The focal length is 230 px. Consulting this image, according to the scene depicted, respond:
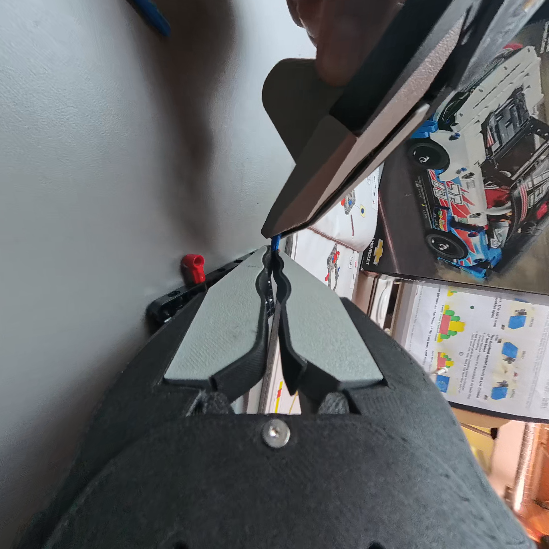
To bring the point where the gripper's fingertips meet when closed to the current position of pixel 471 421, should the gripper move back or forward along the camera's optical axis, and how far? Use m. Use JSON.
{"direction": "forward", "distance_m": 0.272}

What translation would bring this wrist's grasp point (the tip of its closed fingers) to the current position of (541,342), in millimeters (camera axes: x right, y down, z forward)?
(468, 134, 251)

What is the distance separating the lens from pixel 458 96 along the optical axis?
35.8cm

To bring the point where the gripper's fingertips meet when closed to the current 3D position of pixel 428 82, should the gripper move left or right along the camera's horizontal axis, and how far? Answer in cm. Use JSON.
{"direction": "right", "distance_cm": 5.8}

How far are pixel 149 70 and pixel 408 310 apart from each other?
1.490ft

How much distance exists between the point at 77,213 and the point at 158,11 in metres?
0.089

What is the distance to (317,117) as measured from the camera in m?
0.099

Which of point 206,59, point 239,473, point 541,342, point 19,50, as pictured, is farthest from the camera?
point 541,342

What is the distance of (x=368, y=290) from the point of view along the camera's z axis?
453 mm

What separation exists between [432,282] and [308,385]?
34.5cm

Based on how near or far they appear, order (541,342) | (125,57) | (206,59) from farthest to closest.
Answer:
(541,342) → (206,59) → (125,57)

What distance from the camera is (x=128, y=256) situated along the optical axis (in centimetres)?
10.4

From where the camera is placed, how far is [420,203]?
35.7 centimetres

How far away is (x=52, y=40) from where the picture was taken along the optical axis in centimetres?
7.6

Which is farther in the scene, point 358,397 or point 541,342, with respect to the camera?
point 541,342

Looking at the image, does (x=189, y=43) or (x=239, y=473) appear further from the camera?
(x=189, y=43)

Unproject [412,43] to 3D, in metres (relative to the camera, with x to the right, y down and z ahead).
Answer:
(0.039, -0.066, 0.066)

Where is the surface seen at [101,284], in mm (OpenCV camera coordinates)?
(-74, 4, 98)

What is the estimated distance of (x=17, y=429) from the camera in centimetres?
8.4

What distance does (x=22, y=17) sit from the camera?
71mm

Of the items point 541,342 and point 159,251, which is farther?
point 541,342

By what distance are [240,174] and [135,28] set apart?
0.074m

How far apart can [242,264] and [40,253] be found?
0.248 ft

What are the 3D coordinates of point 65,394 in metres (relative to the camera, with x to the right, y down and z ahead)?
(-0.085, 0.049, 0.094)

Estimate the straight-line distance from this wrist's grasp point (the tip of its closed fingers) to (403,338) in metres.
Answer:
0.375

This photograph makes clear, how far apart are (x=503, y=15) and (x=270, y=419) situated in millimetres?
147

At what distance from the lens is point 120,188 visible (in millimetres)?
98
